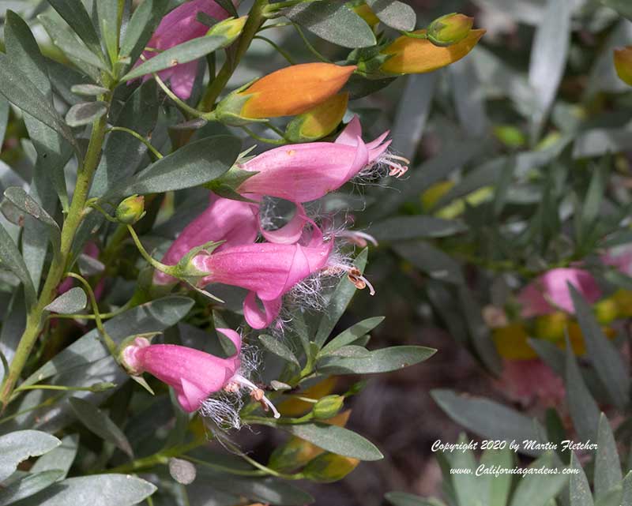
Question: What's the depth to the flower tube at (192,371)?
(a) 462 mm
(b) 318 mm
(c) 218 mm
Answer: c

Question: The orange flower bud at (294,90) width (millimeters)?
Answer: 8 mm

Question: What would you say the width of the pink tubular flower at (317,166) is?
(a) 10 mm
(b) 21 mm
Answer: a

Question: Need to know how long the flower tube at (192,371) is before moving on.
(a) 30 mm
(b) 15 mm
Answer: a

